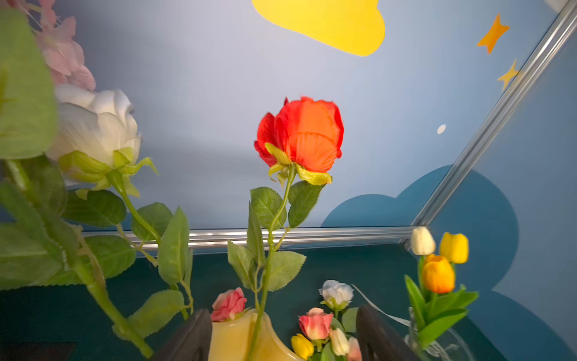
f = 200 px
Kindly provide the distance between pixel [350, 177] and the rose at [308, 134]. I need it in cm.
43.4 centimeters.
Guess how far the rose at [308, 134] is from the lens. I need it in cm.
14.9 centimeters.
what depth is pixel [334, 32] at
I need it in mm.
347 millimeters.
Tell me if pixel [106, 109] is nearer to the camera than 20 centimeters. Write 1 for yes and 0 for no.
1
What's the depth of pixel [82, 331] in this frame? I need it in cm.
33.6 centimeters.
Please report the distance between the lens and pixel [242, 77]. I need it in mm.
348 millimeters.
